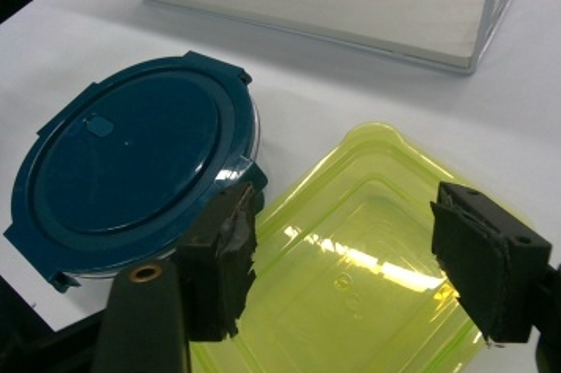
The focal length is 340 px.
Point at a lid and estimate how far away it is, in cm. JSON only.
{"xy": [145, 145], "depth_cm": 19.4}
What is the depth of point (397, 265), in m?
0.200
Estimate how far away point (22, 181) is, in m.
0.198
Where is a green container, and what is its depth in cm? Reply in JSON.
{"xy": [355, 313], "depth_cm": 19.2}
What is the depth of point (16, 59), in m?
0.397
